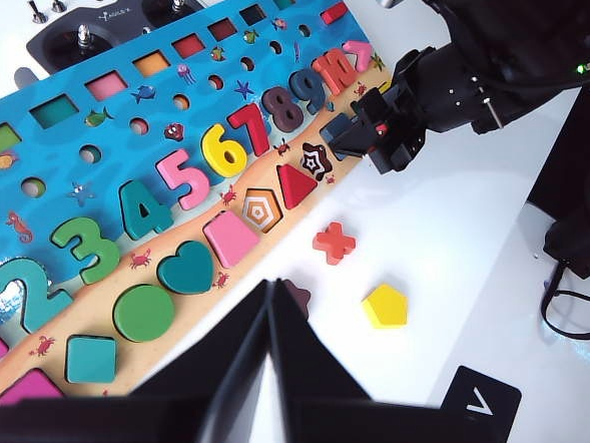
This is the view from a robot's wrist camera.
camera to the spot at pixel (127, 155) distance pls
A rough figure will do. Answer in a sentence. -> In this image, the depth of the spot at pixel (127, 155) is roughly 0.30 m.
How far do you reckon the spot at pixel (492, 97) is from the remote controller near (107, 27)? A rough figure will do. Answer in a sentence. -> A string stretched from the spot at pixel (492, 97) to the remote controller near (107, 27) would measure 0.28 m.
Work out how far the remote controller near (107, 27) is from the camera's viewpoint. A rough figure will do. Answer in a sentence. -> The estimated depth of the remote controller near (107, 27) from the camera is 0.34 m.
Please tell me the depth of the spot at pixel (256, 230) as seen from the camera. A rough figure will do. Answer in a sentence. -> The distance between the lens and the spot at pixel (256, 230) is 0.34 m.
